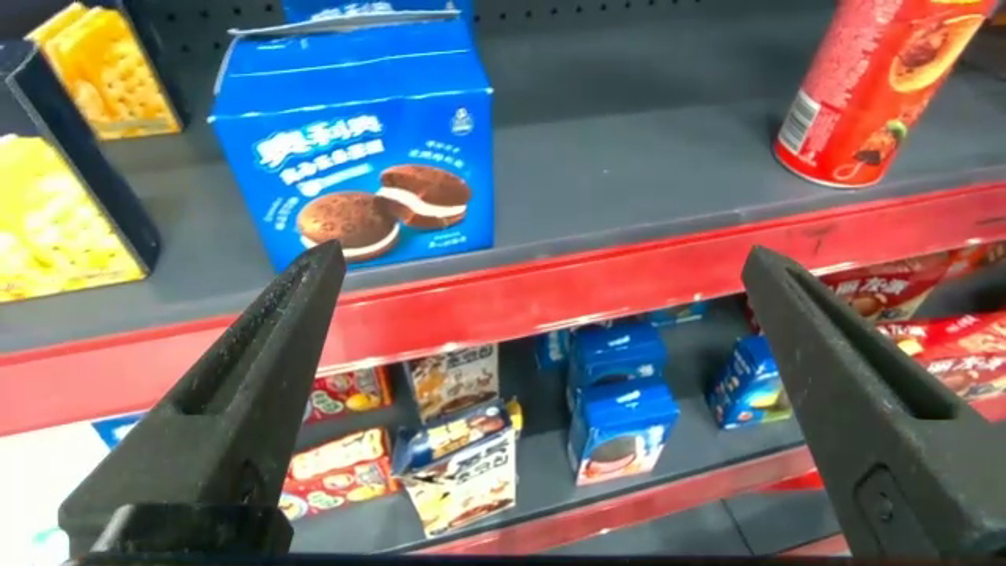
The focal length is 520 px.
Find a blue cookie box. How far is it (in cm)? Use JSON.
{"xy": [620, 348], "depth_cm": 54.2}
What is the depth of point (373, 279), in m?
0.24
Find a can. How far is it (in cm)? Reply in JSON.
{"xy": [896, 40], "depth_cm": 25.0}
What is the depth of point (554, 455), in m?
0.59
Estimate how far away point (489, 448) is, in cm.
45.9
